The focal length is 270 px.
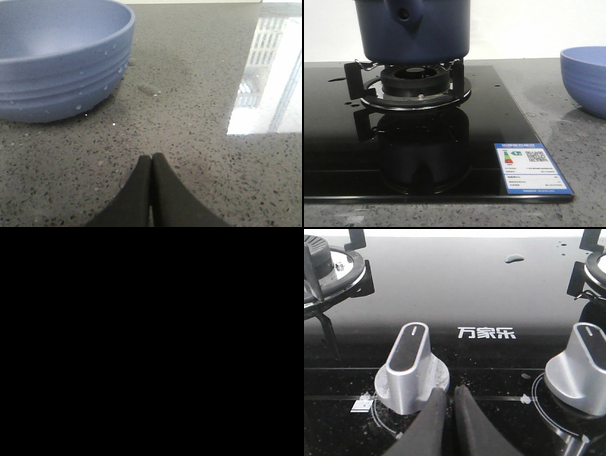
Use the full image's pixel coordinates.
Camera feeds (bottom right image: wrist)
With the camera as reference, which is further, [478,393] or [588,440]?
[478,393]

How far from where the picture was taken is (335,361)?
0.628ft

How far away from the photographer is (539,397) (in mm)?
165

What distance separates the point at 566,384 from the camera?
145mm

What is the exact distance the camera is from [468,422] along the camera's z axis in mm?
86

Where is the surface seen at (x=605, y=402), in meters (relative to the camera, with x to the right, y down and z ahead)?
(0.071, 0.028, 0.130)

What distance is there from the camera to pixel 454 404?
111 millimetres

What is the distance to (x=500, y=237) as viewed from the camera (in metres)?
0.439

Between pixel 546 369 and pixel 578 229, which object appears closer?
pixel 546 369

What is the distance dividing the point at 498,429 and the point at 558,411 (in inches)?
1.47

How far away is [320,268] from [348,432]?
0.686ft

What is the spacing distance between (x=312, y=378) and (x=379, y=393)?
67 millimetres

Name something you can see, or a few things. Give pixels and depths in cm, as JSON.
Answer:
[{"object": "silver knob", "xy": [410, 369], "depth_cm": 12.6}]

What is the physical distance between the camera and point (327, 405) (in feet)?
0.526

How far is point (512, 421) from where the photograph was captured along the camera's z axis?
15.2cm

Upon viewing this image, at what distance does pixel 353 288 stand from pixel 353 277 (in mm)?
13

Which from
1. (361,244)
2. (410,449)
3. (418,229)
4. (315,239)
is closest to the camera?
(410,449)

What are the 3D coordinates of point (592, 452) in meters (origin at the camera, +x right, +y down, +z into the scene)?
(0.069, 0.055, 0.138)
